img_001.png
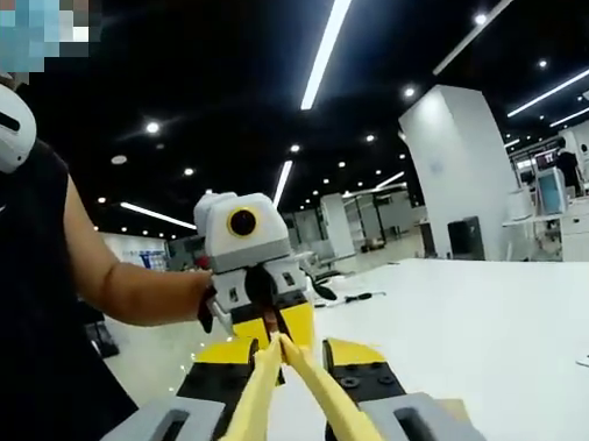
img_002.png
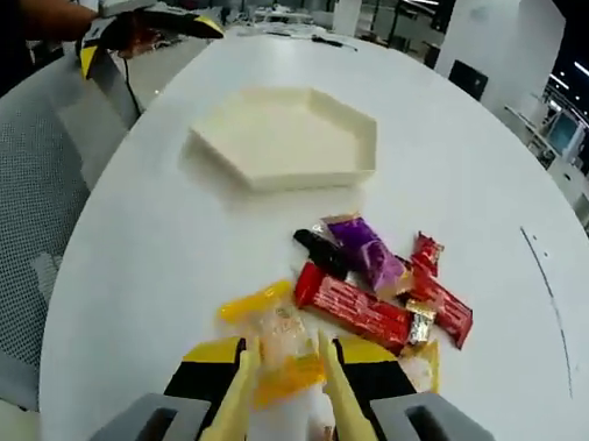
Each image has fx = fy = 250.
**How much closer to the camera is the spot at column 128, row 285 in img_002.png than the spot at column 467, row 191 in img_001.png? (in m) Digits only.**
2.22

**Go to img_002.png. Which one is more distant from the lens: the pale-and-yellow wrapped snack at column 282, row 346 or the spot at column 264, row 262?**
spot at column 264, row 262

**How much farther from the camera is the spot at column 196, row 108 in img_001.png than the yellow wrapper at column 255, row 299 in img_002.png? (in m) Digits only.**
2.38

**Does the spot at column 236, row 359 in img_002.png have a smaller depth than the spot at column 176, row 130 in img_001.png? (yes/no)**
Yes.

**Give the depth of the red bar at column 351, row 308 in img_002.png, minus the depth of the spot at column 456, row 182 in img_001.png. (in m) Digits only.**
-2.37

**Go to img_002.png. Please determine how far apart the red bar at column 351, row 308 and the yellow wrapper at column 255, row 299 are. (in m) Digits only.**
0.06

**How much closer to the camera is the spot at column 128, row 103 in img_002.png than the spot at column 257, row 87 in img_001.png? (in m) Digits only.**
2.17

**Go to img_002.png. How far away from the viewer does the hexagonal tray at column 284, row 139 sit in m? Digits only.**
0.28

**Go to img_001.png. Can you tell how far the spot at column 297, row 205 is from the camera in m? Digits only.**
5.97

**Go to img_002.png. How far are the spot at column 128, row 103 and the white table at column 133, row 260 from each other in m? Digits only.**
0.29

